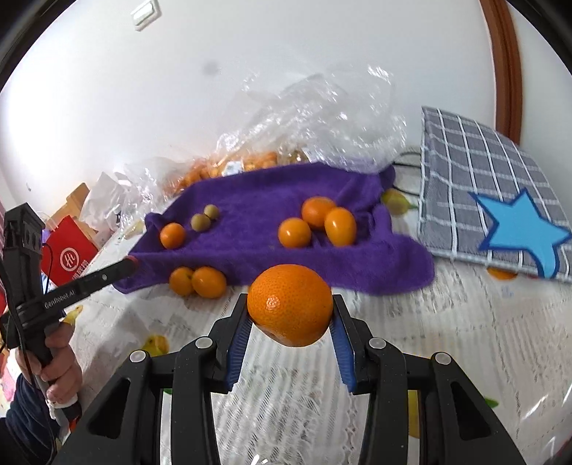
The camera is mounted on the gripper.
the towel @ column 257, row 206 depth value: 341 millimetres
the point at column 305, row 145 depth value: 386 millimetres
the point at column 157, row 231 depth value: 319 millimetres
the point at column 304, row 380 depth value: 134 millimetres
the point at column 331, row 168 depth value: 327 millimetres
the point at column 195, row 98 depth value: 462 millimetres
